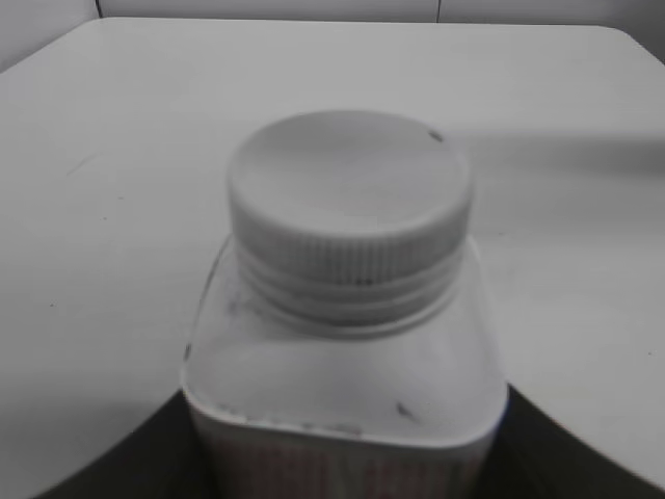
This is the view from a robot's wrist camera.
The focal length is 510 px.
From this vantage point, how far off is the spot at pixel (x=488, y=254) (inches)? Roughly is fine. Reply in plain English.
Around 10 in.

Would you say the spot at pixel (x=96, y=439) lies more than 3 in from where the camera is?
yes

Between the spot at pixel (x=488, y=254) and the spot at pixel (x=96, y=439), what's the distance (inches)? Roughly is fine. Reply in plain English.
Straight line: 8 in.

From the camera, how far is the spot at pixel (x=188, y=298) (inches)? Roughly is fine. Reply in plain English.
About 10 in from the camera.

